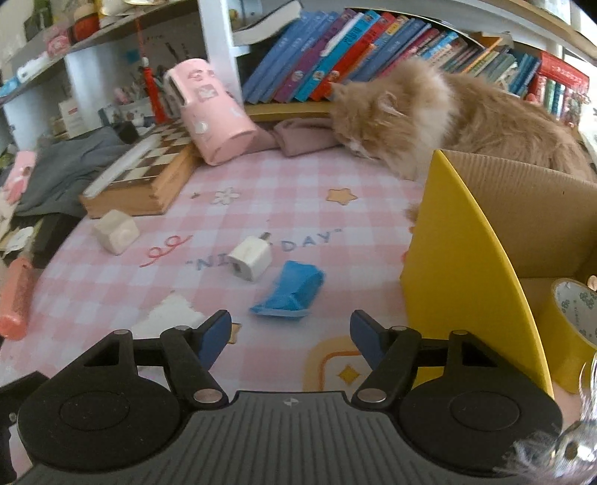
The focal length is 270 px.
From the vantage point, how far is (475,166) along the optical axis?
138 mm

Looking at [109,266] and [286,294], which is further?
[109,266]

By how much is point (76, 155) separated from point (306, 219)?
16.32 inches

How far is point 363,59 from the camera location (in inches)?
15.90

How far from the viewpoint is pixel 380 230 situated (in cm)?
26.9

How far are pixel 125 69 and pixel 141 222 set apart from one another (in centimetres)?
64.2

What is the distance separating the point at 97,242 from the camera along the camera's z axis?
0.983 feet

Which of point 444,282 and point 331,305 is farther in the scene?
point 331,305

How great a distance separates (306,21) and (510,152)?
0.40 meters

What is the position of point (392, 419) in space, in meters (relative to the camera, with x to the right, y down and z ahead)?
(0.022, 0.036, 0.048)

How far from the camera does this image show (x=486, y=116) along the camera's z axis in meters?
0.26

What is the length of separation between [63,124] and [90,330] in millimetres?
805

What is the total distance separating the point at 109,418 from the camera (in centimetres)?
4.3

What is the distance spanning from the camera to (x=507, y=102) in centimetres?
24.9

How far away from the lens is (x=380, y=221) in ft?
0.91

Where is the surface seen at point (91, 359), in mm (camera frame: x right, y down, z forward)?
(-58, 33, 63)
